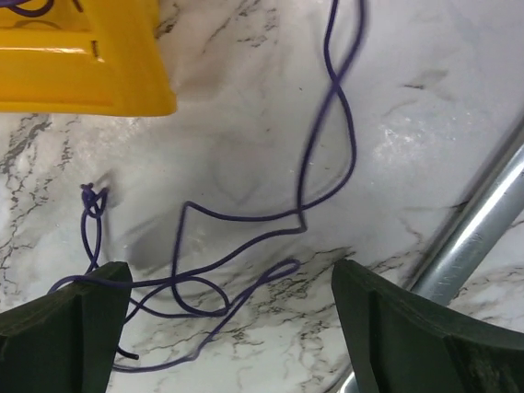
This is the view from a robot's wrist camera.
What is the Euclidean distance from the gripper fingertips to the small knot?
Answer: Around 0.062 metres, I'd say.
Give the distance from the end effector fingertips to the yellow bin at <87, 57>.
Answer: Around 0.093 metres, I'd say.
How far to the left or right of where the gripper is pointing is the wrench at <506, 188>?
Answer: Close to 0.100 metres right.
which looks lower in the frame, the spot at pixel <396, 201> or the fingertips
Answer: In the frame, the fingertips appear lower than the spot at pixel <396, 201>.
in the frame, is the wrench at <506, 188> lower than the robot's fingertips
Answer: No.
